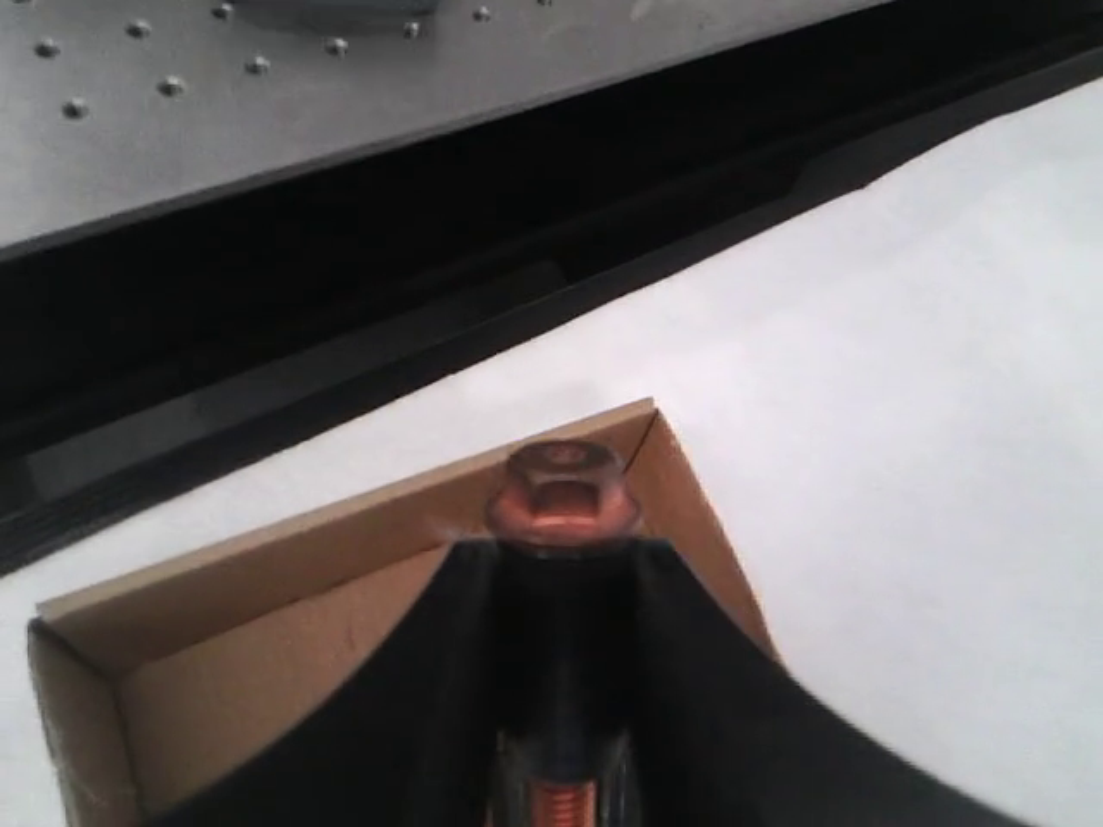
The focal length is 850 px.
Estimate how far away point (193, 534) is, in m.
0.23
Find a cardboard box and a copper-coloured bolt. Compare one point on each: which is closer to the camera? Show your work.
Cardboard box: at (174, 667), depth ≈ 21.8 cm
Copper-coloured bolt: at (564, 498), depth ≈ 10.4 cm
Comparison: 10.4 < 21.8
Closer to the camera: copper-coloured bolt
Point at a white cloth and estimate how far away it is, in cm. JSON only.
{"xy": [874, 374], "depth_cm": 31.0}
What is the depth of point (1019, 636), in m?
0.27
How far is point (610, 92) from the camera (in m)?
0.27
